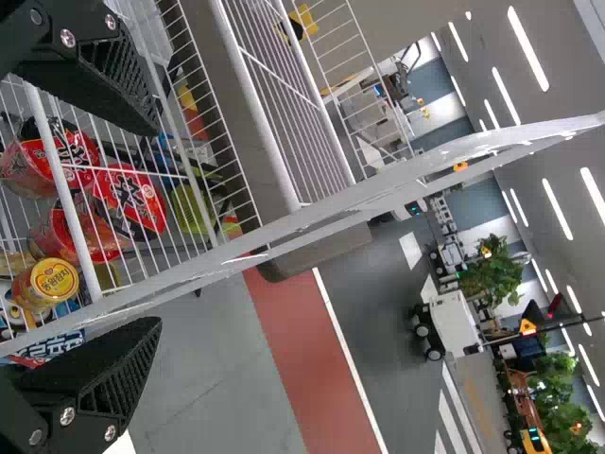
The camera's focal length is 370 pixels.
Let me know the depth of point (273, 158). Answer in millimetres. Around 332mm.
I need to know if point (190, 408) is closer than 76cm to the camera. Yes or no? No.
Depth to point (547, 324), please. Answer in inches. Around 198in.
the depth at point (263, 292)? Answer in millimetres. Around 2054mm.
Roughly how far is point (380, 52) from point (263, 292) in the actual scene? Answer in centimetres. Around 154cm.
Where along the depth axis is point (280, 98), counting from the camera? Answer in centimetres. Around 44cm.
